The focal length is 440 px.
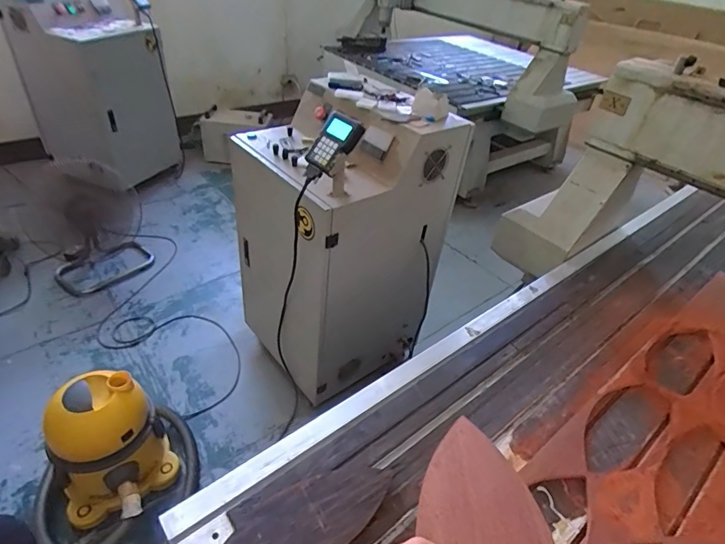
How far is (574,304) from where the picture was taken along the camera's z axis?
1249mm

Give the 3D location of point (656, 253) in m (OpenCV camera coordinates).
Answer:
(1.020, -0.065, 1.524)

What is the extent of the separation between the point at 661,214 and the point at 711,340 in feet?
2.618

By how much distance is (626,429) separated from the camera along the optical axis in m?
0.937

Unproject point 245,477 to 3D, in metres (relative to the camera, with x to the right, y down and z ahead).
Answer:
(-0.206, 0.360, 0.770)

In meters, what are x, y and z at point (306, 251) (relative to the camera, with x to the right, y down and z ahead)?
(-0.169, -0.061, 1.320)

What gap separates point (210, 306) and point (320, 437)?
1.488 metres

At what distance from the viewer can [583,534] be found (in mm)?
749

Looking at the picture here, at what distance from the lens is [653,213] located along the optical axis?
1781 mm

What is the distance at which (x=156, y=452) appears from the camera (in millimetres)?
1389

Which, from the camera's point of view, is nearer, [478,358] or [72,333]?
[478,358]

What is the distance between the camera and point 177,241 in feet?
8.384

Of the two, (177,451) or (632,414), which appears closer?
(632,414)

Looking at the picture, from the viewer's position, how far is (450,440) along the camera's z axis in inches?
19.63

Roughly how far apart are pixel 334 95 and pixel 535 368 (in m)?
1.049

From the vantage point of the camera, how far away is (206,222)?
9.081ft

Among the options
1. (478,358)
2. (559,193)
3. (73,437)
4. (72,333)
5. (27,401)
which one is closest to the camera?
(478,358)

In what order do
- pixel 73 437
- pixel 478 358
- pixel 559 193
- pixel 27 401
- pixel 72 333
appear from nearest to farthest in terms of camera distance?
1. pixel 478 358
2. pixel 73 437
3. pixel 559 193
4. pixel 27 401
5. pixel 72 333

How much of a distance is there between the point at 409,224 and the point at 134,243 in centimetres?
174.8

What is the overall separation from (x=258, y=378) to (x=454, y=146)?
1198mm

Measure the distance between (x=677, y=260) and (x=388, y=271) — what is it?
3.213 ft

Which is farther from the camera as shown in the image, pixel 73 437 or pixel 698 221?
pixel 698 221

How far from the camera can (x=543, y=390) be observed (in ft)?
3.257
